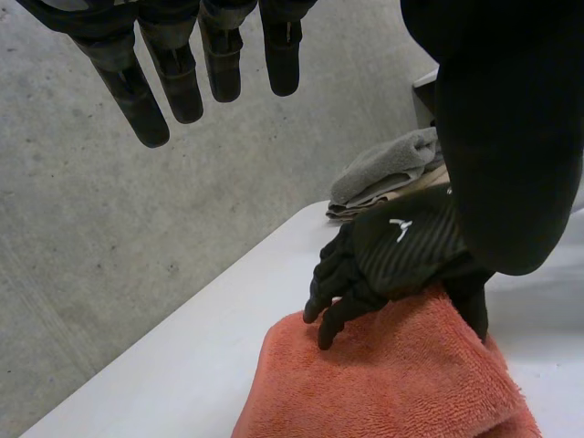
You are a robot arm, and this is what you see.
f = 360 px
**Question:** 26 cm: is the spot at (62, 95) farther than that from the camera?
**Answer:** yes

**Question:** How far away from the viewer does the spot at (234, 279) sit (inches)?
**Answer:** 28.3 in

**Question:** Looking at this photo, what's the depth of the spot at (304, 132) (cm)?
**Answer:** 105.3 cm

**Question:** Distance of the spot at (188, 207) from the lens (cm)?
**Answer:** 75.4 cm

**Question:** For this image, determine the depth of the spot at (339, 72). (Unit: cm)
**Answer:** 121.8 cm

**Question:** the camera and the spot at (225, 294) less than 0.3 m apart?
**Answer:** no

